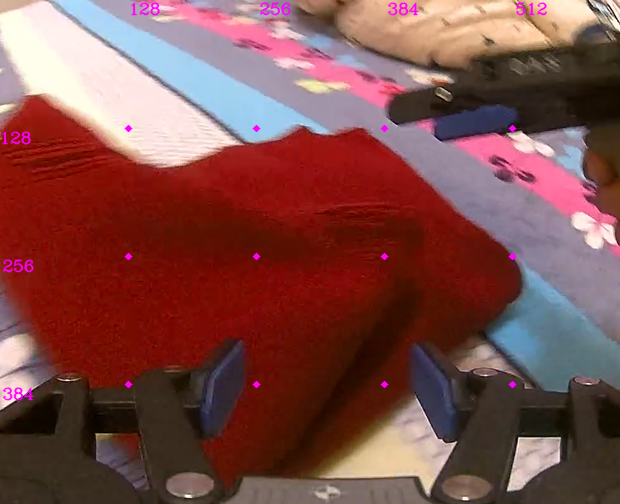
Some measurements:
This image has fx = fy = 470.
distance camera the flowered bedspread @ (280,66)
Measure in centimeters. Depth: 72.4 centimeters.
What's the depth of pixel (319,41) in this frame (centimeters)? 85.6 centimeters from the camera.
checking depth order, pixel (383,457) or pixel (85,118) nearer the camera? Pixel (383,457) is closest.
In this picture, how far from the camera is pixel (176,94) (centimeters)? Pixel (176,94) sits about 60.8 centimeters away.
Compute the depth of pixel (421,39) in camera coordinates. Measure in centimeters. I'd estimate 79.1 centimeters.
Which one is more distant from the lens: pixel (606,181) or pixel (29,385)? Pixel (29,385).
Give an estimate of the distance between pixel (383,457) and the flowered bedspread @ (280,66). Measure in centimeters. Roughly 64.4 centimeters in a straight line.
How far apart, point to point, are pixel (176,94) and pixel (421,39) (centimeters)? 46.8 centimeters
